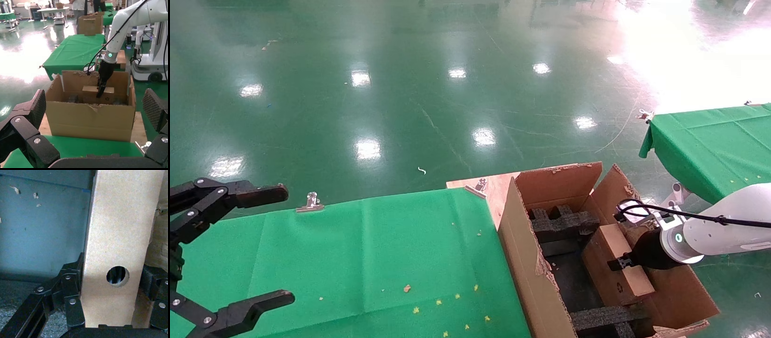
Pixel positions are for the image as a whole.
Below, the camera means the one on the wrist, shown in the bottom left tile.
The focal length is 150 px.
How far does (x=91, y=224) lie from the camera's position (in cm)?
12.0

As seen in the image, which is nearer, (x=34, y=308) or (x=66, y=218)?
(x=34, y=308)

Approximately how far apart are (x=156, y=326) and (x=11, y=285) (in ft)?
0.86

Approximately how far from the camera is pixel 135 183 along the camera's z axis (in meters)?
0.11

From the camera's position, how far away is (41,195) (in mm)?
260

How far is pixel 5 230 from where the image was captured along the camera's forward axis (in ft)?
0.90

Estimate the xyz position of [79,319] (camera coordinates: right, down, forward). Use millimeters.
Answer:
(-2, 34, 78)

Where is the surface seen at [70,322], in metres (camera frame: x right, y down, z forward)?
(-0.006, 0.034, 0.077)

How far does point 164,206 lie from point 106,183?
0.07 meters

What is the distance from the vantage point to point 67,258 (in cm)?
29.2

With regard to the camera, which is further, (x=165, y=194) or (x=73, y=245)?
(x=73, y=245)

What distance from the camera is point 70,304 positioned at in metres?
0.09

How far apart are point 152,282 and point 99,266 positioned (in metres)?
0.04

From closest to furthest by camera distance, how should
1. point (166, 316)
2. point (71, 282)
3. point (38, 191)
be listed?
point (166, 316) → point (71, 282) → point (38, 191)

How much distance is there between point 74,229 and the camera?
27.8 centimetres

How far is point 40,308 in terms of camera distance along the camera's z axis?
96mm

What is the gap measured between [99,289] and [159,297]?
0.05m

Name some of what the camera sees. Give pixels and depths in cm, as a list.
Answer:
- box (121, 229): 12.0 cm
